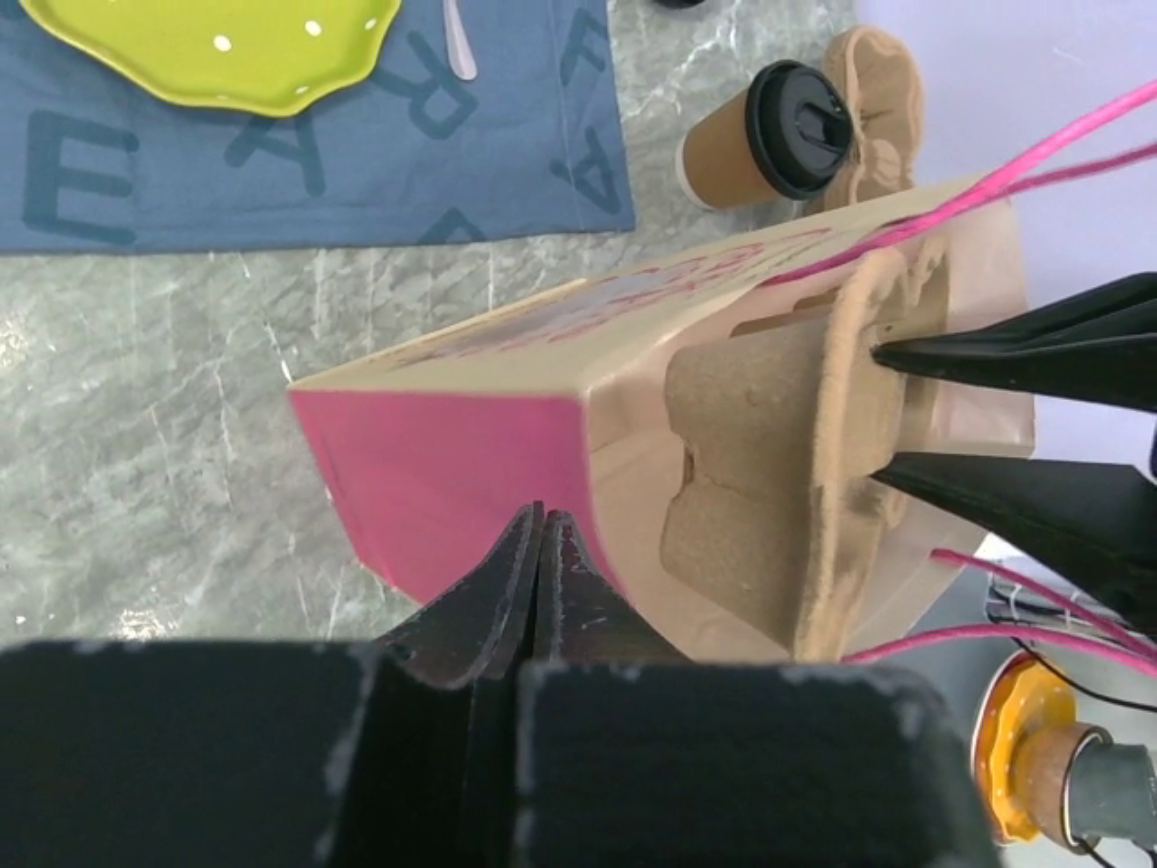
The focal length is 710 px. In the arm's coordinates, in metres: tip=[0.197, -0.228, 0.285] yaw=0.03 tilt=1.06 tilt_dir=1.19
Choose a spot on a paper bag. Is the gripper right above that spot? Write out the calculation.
Paper bag: pixel (680, 402)
Spot straight below the gripper: (267, 488)
Error right in the picture ≈ 0.033 m
Error up in the picture ≈ 0.027 m
Picture right, in the arm's axes = (cos(yaw), sin(yaw)) = (cos(0.03), sin(0.03)) = (1.000, 0.030)
Picture up, in the arm's axes = (-sin(yaw), cos(yaw)) = (-0.030, 1.000)
Move = error right * picture right + error up * picture up = 0.033 * (1.000, 0.030) + 0.027 * (-0.030, 1.000) = (0.032, 0.028) m
Target = tip + move = (0.197, -0.228) + (0.032, 0.028) = (0.229, -0.200) m
Length of the move = sqrt(0.032^2 + 0.028^2) = 0.043 m
Lined up (within 0.02 m)? 0.043 >= 0.02, so no
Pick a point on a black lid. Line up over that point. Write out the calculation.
Black lid: pixel (798, 113)
Spot straight below the gripper: (267, 488)
Error right in the picture ≈ 0.288 m
Error up in the picture ≈ 0.242 m
Picture right, in the arm's axes = (cos(yaw), sin(yaw)) = (cos(0.03), sin(0.03)) = (1.000, 0.030)
Picture up, in the arm's axes = (-sin(yaw), cos(yaw)) = (-0.030, 1.000)
Move = error right * picture right + error up * picture up = 0.288 * (1.000, 0.030) + 0.242 * (-0.030, 1.000) = (0.281, 0.251) m
Target = tip + move = (0.197, -0.228) + (0.281, 0.251) = (0.478, 0.023) m
Length of the move = sqrt(0.281^2 + 0.251^2) = 0.377 m
Lined up before the move (within 0.02 m)? 0.377 >= 0.02, so no
